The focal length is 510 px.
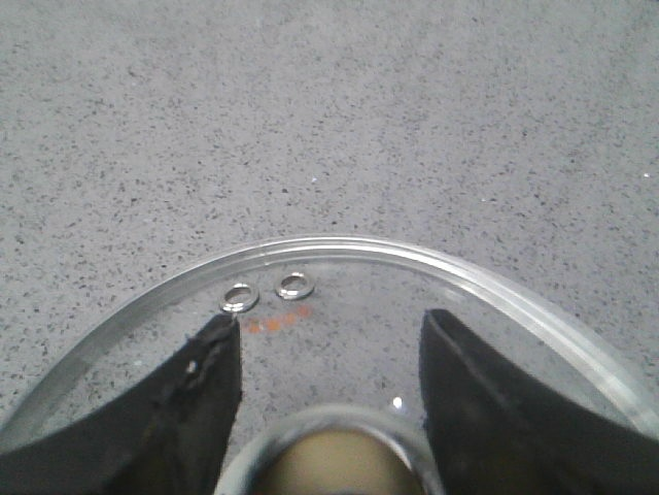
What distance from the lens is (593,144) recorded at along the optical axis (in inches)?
11.43

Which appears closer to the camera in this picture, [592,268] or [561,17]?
[592,268]

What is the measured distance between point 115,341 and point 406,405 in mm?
117

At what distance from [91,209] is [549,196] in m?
0.229

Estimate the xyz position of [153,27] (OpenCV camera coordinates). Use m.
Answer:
(-0.120, -0.135, 0.347)

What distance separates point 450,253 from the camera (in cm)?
23.8

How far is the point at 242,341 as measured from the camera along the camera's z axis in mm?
206

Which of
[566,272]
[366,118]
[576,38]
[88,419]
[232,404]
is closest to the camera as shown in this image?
[88,419]

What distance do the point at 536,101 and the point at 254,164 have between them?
0.178 metres

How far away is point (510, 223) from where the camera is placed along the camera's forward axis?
0.825ft

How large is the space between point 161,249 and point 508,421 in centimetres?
19.3

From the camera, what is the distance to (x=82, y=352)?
200 mm

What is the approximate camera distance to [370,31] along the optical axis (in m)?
0.355

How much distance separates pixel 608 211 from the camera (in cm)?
25.9

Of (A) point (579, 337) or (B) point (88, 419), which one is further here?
(A) point (579, 337)

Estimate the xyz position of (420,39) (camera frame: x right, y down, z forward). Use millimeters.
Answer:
(62, -129, 352)

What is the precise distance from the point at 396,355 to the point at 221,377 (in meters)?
0.124

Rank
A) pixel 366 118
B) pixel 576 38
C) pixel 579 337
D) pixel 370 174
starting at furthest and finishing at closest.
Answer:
pixel 576 38
pixel 366 118
pixel 370 174
pixel 579 337

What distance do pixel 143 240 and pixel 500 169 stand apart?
7.33 inches

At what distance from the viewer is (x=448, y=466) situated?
0.097 m

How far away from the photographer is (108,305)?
0.214 meters

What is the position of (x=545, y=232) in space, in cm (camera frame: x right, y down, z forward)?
(10.5, 0.3, 24.9)
